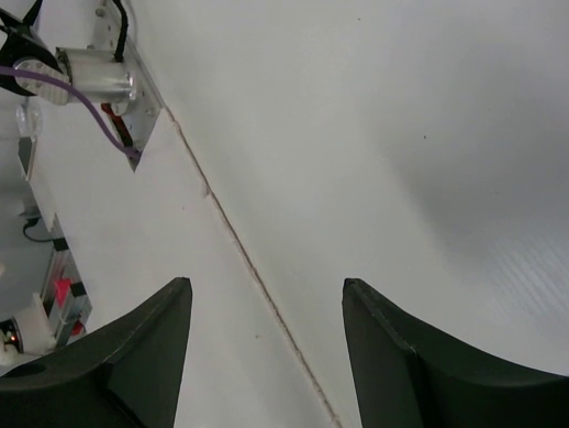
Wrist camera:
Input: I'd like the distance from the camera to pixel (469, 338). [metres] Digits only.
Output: 0.289
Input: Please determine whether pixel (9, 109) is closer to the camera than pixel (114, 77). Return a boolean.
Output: false
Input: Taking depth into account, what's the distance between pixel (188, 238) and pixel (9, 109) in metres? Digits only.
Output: 0.635
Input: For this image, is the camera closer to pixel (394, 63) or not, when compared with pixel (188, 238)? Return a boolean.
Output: true
